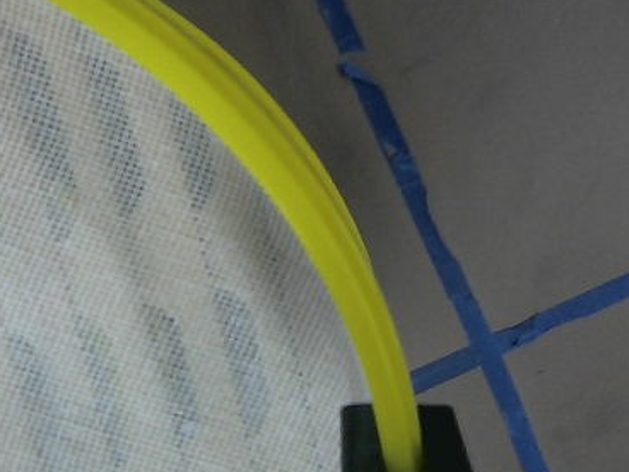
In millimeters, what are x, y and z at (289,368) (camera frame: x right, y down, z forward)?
(-5, 29, 176)

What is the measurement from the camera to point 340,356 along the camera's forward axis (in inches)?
6.73

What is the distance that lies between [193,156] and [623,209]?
0.717 ft

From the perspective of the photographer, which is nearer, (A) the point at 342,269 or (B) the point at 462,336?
(A) the point at 342,269

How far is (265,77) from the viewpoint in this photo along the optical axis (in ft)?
1.013

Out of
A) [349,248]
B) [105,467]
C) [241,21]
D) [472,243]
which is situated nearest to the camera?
[349,248]

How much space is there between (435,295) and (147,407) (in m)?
0.163

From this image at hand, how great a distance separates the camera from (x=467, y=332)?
0.333 metres

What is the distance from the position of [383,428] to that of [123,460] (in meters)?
0.081

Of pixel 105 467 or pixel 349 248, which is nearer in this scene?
pixel 349 248

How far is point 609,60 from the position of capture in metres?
0.313

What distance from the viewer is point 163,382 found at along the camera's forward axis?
0.627ft

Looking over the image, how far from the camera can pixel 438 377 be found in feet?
1.102

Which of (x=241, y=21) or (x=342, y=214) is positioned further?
(x=241, y=21)

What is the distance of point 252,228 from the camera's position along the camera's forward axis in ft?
0.560

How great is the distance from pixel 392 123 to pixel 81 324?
0.509 ft

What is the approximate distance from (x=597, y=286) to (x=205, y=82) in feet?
0.812

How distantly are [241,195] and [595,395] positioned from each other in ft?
0.760

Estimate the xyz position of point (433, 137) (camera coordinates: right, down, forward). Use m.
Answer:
(0.048, -0.039, 0.316)

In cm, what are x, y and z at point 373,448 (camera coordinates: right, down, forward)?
(1.0, 3.7, 14.3)

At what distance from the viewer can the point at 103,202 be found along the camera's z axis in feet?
0.607

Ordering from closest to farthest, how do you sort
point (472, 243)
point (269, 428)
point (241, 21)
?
point (269, 428)
point (241, 21)
point (472, 243)

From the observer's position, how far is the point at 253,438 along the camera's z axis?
186 mm
